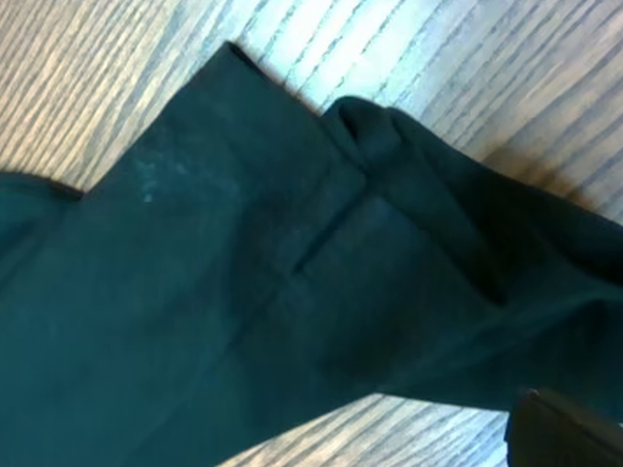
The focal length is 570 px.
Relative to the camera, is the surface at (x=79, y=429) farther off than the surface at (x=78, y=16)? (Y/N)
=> Y.
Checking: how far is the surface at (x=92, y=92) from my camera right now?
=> Depth: 8.9in.
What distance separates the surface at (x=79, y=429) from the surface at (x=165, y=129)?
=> About 5.9in.
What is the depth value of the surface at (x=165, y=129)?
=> Roughly 8.5in from the viewpoint.
